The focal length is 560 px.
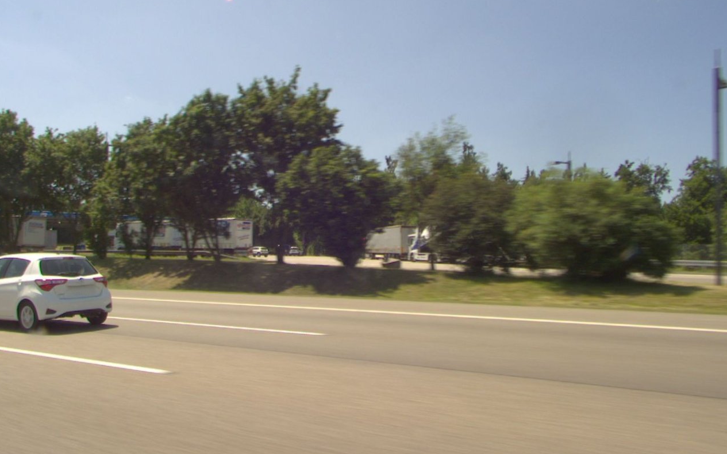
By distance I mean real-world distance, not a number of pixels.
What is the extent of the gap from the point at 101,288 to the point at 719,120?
24.5 m

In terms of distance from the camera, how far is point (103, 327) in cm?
1084

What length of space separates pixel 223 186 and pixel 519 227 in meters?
15.7

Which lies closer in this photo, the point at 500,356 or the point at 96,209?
the point at 500,356

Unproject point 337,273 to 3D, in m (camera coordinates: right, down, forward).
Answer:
(-1.26, 2.12, 26.93)

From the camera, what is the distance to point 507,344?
927 cm

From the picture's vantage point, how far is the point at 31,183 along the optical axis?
132ft

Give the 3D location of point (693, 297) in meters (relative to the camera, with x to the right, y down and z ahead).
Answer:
(10.87, 2.26, 19.49)

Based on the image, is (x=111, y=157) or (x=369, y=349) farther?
(x=111, y=157)

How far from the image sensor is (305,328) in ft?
36.0

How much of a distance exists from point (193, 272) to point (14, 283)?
20.5 metres

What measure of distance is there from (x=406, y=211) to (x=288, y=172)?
22.1ft

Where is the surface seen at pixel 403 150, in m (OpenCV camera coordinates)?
(2.03, -3.84, 29.95)

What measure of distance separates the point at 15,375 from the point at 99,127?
4046 centimetres

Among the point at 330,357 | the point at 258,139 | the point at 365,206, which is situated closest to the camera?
the point at 330,357

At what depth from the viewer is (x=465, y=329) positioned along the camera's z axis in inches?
432

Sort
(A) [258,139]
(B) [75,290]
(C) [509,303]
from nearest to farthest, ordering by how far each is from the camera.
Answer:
(B) [75,290] < (C) [509,303] < (A) [258,139]

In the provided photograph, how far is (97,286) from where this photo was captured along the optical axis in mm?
9900

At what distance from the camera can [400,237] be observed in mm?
65858

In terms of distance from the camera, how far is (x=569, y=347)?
30.0 ft

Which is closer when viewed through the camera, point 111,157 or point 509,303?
point 509,303

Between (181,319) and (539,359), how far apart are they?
7.88 meters

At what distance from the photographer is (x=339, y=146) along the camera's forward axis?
31.7m
